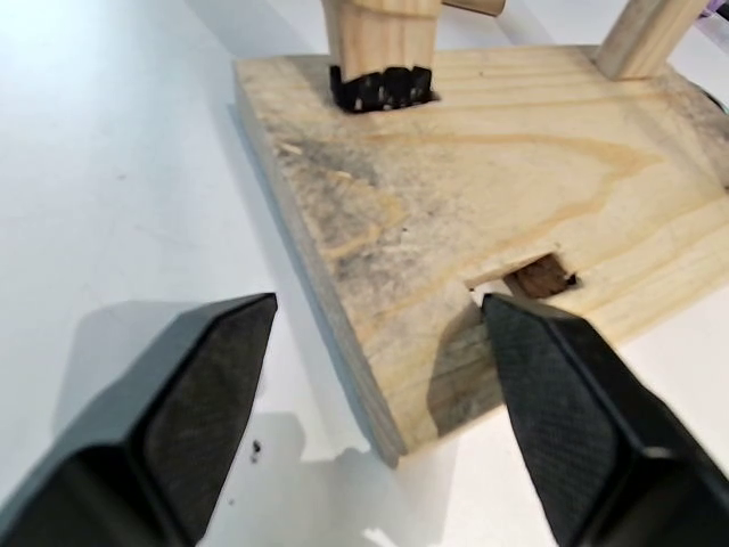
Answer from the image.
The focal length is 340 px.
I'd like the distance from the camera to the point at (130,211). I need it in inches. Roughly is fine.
5 inches
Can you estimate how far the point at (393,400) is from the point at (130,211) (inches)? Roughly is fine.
5 inches
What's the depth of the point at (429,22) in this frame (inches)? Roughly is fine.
5 inches
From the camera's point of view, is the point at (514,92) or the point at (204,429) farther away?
the point at (514,92)
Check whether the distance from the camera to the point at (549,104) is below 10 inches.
yep
